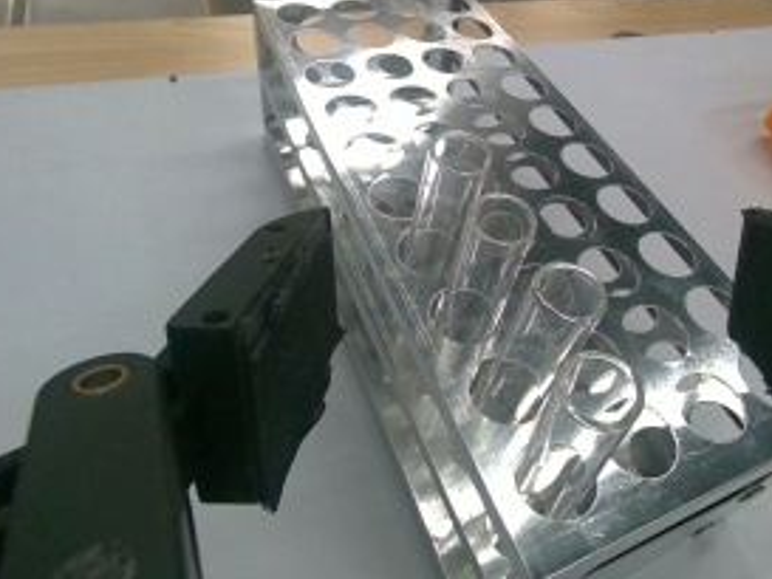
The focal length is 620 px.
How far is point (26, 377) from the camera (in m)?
0.204
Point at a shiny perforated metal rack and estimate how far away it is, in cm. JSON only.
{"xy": [391, 66], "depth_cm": 23.9}
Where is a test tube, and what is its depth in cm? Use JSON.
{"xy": [589, 410], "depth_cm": 14.7}
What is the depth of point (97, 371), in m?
0.068
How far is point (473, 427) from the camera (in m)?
0.140
